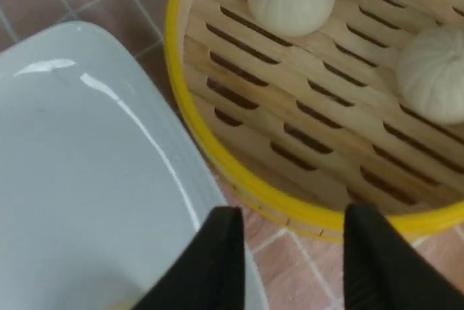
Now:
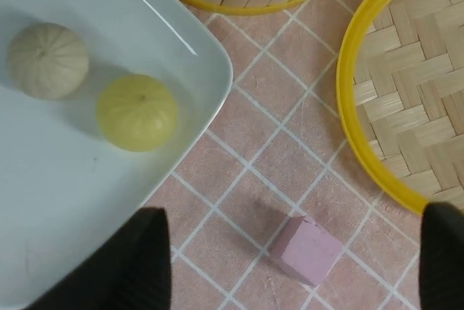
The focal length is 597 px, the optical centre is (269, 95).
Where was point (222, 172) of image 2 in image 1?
out of view
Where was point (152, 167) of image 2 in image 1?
out of view
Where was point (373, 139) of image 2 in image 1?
out of view
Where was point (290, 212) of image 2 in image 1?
out of view
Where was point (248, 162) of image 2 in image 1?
out of view
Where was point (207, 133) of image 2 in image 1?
out of view
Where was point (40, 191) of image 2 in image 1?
out of view
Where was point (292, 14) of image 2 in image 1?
hidden
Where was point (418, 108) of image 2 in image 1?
out of view
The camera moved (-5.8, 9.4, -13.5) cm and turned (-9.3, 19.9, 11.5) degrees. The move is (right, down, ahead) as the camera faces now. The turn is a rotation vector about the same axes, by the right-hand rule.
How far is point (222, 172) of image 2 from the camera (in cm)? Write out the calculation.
Same point in image 1: out of view, so can't triangulate
Estimated depth ≈ 45.0 cm
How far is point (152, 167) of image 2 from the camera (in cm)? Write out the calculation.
Same point in image 1: out of view, so can't triangulate
Estimated depth ≈ 42.9 cm
